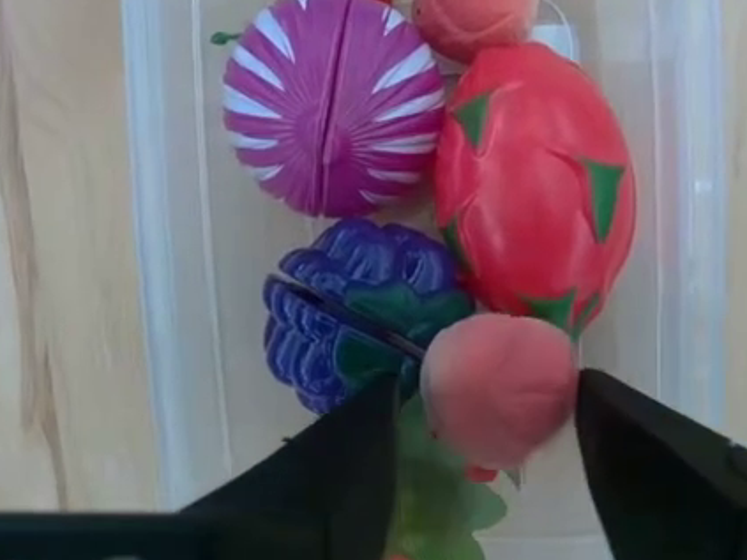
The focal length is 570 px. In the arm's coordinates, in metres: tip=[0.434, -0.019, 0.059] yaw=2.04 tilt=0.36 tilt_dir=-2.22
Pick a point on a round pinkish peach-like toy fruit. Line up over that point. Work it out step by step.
Round pinkish peach-like toy fruit: at (497, 385)
Where the gripper would land: (486, 393)
Offset right in the image ≈ 0.002 m
Offset up in the image ≈ 0.004 m
Image right, in the arm's axes = (cos(yaw), sin(yaw)) = (cos(2.04), sin(2.04)) = (-0.452, 0.892)
Image up, in the arm's axes = (-sin(yaw), cos(yaw)) = (-0.892, -0.452)
Move = offset right * image right + offset up * image up = 0.002 * (-0.452, 0.892) + 0.004 * (-0.892, -0.452) = (-0.004, 0.000) m
Target = tip + move = (0.434, -0.019) + (-0.004, 0.000) = (0.430, -0.019) m
Distance to move = sqrt((-0.004)^2 + 0.000^2) = 0.004 m
Lined up before moving (within 0.02 m)? 0.004 < 0.02, so yes
